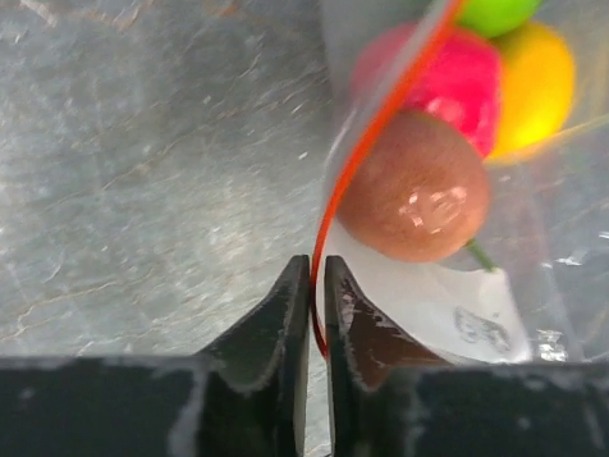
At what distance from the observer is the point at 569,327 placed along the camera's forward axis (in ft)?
1.427

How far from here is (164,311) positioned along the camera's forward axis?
280 millimetres

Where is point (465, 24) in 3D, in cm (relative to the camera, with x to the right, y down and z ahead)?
(7.8, -9.8, 23.3)

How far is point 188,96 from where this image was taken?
25.0cm

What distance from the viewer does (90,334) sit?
10.54 inches

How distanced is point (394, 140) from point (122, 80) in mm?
141

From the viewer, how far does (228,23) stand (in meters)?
0.247

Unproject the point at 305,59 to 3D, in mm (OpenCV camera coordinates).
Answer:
(0, -92, 268)

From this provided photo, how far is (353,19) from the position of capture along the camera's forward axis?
0.272 m

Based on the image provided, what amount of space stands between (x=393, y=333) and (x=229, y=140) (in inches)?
7.66

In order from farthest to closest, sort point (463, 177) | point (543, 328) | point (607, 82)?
1. point (543, 328)
2. point (607, 82)
3. point (463, 177)

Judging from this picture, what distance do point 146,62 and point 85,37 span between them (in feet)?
0.092

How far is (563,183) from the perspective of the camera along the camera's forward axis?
1.241 feet

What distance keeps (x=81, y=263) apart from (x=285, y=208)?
11.1 centimetres

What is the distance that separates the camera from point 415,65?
20.6cm

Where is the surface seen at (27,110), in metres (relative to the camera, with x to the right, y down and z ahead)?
(-0.124, -0.053, 0.225)

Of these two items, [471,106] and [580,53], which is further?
[580,53]

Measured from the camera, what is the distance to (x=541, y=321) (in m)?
0.417

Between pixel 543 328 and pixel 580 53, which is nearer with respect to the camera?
pixel 580 53

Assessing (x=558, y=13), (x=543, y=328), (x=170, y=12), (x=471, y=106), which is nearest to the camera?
(x=471, y=106)

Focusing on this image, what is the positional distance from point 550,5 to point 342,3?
160mm

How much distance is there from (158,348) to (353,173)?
173 millimetres

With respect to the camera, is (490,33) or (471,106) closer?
(471,106)
